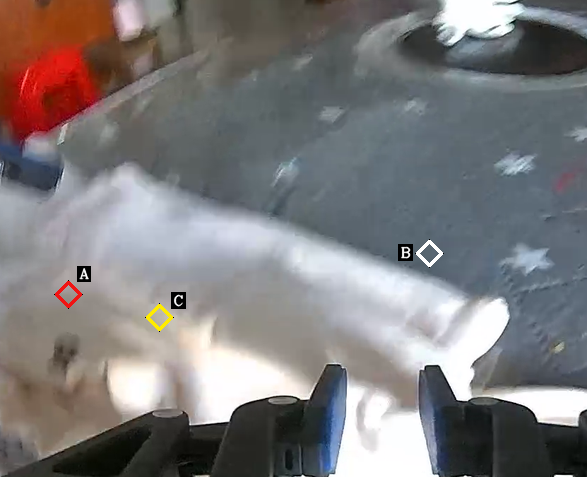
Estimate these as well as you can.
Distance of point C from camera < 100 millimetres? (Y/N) N
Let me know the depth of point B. About 275 millimetres.
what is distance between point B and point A Somewhere around 193 millimetres.
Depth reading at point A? It's roughly 253 millimetres from the lens.
